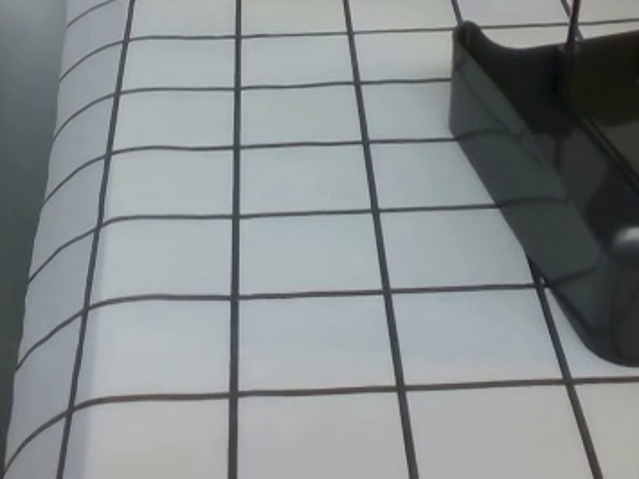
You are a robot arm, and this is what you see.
the spot at pixel (114, 271) distance to camera = 16 in.
the spot at pixel (382, 402) / the spot at pixel (114, 271) distance = 5 in.
the spot at pixel (33, 366) z distance from camera = 15 in.
depth at the spot at pixel (159, 116) = 19 in.
depth order the spot at pixel (76, 469) vs the spot at pixel (549, 126) - farther = The spot at pixel (549, 126).
the spot at pixel (157, 72) z-depth = 20 in.
real distance the spot at pixel (159, 116) to the spot at pixel (33, 366) = 5 in.
